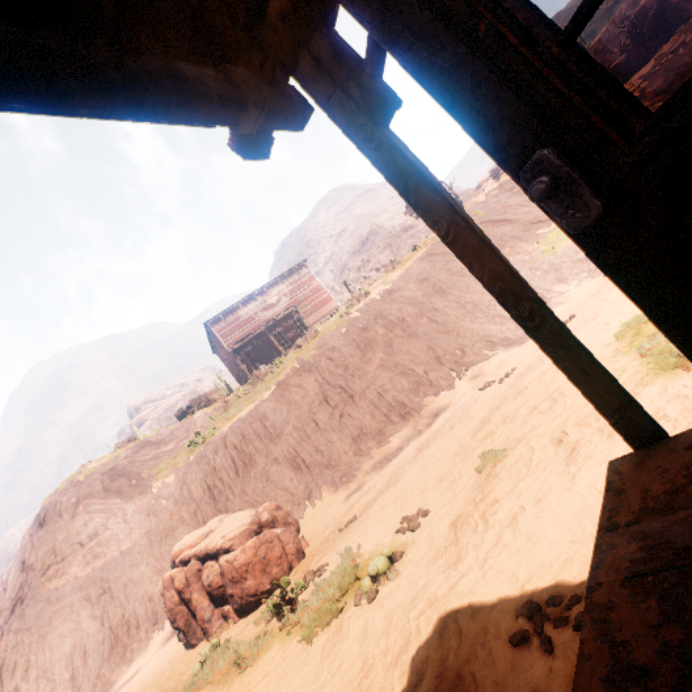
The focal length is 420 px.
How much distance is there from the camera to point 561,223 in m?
1.37

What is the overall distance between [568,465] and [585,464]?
0.23 meters

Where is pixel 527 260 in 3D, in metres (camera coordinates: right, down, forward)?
(7.37, -3.52, 17.22)

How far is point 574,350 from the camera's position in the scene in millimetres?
2018

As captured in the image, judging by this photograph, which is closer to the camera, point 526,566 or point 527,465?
point 526,566

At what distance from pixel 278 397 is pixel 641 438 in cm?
1551

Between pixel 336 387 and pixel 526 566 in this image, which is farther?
pixel 336 387

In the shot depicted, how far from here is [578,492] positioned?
3908 mm

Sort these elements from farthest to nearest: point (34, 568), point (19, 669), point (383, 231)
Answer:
point (383, 231)
point (34, 568)
point (19, 669)

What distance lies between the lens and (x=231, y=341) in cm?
3355

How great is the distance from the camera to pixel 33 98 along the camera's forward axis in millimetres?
1346

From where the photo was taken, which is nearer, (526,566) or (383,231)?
(526,566)

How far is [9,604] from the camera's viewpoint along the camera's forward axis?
58.6 ft

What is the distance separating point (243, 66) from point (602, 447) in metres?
4.57

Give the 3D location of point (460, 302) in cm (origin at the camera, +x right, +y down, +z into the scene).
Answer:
(465, -181, 1720)

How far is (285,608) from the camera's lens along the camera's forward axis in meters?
6.68

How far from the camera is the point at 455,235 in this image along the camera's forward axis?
2.14 metres

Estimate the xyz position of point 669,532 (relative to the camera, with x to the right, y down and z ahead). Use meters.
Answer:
(1.05, 0.60, 1.41)

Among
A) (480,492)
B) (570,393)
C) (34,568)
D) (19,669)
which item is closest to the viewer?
(480,492)

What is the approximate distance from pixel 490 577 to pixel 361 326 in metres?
14.7

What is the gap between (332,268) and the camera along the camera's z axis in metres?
67.3

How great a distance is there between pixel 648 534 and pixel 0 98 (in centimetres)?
256

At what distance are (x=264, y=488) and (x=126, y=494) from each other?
25.6 feet
